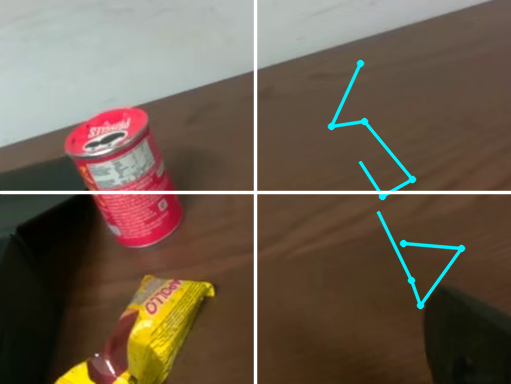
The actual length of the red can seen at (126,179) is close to 11.9 cm.
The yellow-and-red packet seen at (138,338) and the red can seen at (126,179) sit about 12.2 cm from each other.
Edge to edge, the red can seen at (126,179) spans 6.2 cm.
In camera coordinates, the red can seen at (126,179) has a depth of 34.4 cm.
